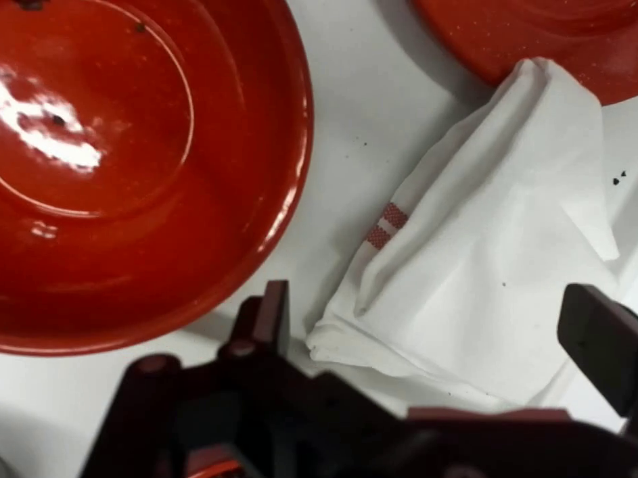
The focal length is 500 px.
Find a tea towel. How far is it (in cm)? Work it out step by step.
Location: (491, 271)
Edge pixels: (412, 376), (599, 103)
Size in the image = √((599 - 412)² + (376 - 103)²) = 331 px
Physical size ≈ 17.4 cm
Depth = focal length · physical size / size in the image = 500 · 17.4 / 331 = 26.3 cm
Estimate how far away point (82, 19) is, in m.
0.197
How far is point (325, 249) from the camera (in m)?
0.264
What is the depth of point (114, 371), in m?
0.246
